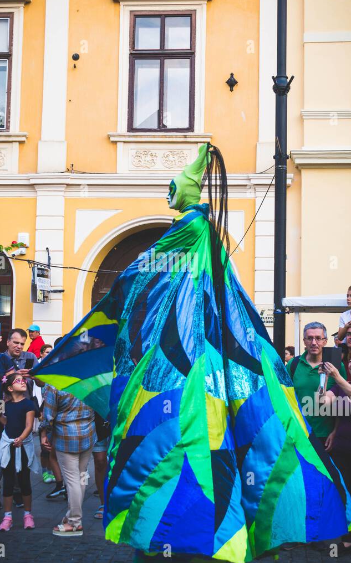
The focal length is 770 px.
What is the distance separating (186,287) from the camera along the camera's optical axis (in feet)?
15.9

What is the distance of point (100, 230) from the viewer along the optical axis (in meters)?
14.3

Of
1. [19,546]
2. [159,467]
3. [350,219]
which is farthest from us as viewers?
[350,219]

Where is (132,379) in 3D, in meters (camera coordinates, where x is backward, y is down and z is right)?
(-4.68, 0.60, -0.26)

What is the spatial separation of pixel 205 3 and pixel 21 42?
356cm

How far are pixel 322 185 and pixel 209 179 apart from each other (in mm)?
8977

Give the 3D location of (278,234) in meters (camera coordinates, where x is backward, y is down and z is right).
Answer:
(-8.04, -0.49, 1.07)

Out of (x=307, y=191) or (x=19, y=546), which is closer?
(x=19, y=546)

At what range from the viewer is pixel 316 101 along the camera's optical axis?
13.9 meters

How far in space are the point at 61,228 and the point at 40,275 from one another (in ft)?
3.33

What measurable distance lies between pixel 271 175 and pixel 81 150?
11.7 ft

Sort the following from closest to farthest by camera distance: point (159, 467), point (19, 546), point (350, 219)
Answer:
point (159, 467) < point (19, 546) < point (350, 219)

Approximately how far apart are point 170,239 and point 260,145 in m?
9.34

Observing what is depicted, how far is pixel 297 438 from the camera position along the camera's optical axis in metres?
4.69

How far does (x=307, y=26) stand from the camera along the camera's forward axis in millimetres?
14008

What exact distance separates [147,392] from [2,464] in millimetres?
2878

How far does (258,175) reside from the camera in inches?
545

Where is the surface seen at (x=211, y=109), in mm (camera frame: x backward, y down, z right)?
(-14234, -3184, 667)

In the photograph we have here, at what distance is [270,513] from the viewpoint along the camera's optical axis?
14.6 feet

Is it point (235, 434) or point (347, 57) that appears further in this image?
point (347, 57)

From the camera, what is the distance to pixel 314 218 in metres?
13.8

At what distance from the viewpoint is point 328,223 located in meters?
13.8
